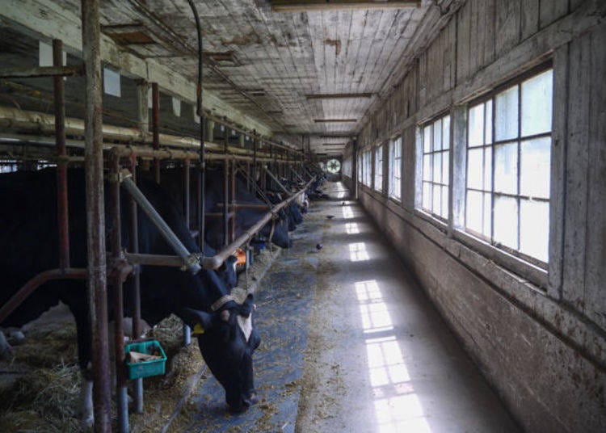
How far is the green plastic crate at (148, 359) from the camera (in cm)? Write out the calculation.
Opposite edges: (125, 359), (166, 359)
Real span ≈ 24.1 cm
Span in pixels = 166 − 125 = 41 px
Focal length ≈ 440 px
Depth = focal length × real span / span in pixels = 440 × 24.1 / 41 = 258.6 cm
